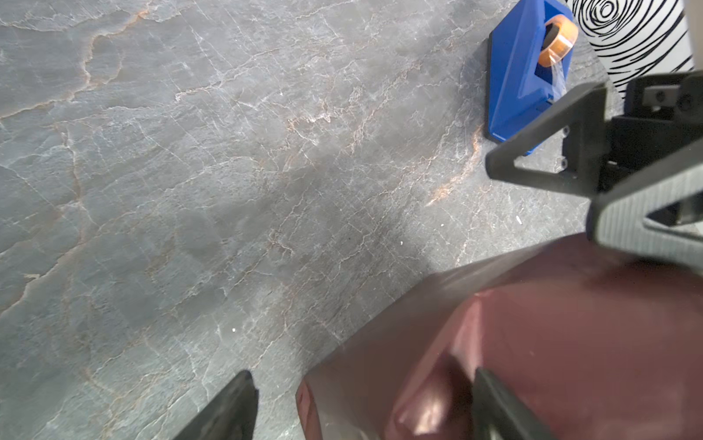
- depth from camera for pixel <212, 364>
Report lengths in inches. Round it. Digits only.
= 7
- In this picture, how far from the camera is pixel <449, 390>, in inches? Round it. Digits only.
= 4
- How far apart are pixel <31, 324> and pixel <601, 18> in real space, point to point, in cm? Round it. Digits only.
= 78
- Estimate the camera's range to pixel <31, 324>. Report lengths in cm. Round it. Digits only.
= 16
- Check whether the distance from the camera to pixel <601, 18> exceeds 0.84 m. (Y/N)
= N
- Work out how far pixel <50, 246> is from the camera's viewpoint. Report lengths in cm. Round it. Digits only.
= 17
